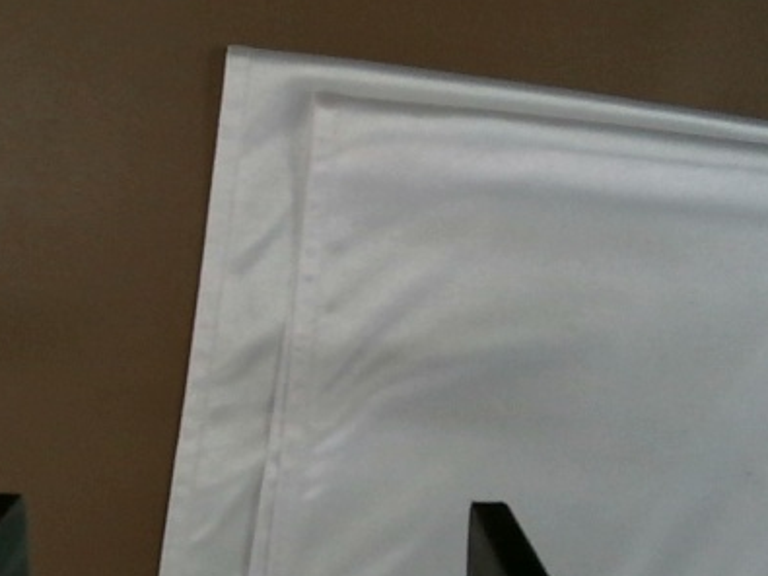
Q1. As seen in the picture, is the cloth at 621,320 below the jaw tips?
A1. No.

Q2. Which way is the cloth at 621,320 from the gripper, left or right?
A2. Right, as far as I can tell.

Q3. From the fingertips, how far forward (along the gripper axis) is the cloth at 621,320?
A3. Around 7.9 inches to go.

